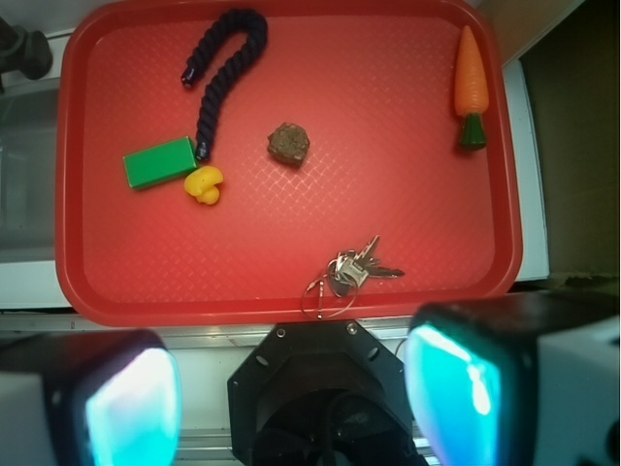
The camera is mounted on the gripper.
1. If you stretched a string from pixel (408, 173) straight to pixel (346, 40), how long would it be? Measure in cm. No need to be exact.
~15 cm
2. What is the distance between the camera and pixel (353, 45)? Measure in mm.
~320 mm
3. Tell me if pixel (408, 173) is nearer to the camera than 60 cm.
Yes
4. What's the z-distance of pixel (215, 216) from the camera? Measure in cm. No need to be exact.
~31 cm
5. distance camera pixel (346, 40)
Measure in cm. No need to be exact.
~32 cm
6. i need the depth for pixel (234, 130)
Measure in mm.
~313 mm
